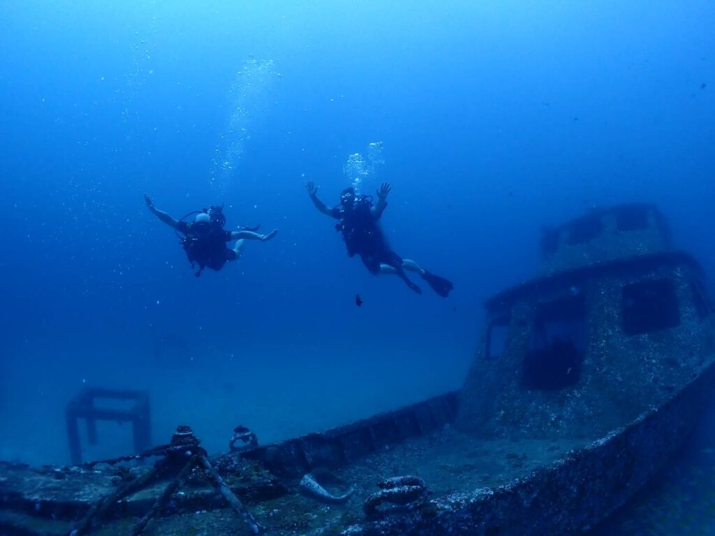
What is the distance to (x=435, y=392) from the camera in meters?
32.0

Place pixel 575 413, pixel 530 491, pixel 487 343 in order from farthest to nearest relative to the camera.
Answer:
pixel 487 343 → pixel 575 413 → pixel 530 491

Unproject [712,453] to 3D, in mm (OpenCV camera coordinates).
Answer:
(5848, 3065, 6996)

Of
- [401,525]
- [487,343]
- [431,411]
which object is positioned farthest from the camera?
[487,343]

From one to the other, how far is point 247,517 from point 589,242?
12.7m

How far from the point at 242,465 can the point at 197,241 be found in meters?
6.51

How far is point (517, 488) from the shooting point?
3512 millimetres

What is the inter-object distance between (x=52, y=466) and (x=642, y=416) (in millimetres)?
6233

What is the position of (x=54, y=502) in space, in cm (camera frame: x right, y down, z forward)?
(-243, 188, 340)

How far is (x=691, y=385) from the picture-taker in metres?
5.88

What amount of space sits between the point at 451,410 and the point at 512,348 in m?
1.72

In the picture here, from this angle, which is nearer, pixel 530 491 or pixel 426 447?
pixel 530 491

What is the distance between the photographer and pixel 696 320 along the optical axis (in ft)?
26.2

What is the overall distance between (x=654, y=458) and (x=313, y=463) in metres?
4.11

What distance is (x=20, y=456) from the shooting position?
23.0 m

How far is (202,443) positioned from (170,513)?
21.8 m

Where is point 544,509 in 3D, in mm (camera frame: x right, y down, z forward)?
(1635, 2112, 3719)

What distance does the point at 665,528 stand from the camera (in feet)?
16.2

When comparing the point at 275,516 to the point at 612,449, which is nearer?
the point at 275,516

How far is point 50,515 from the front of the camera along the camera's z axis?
3.38 m

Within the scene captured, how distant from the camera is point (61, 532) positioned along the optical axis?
10.3 feet

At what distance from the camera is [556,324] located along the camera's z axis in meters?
21.7
